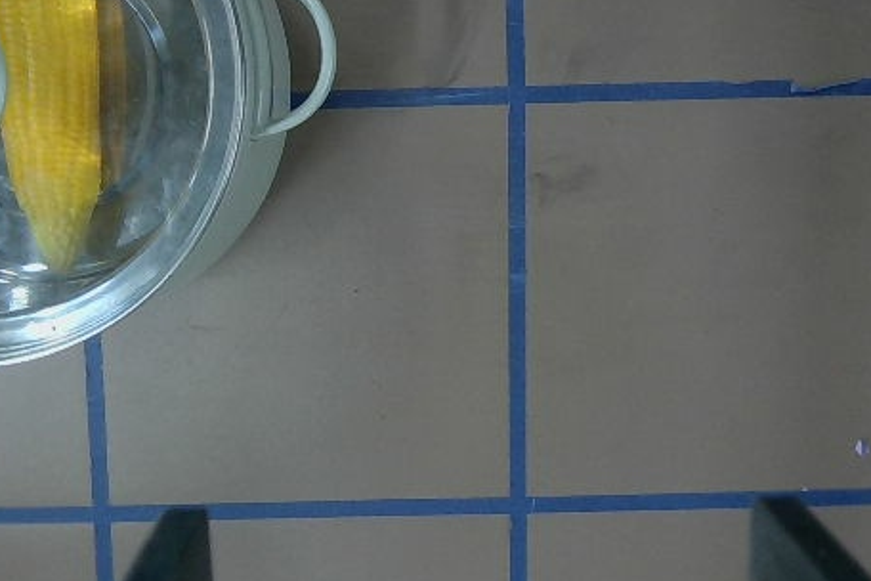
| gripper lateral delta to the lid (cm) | left: 17.5 |
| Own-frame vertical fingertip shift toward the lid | up |
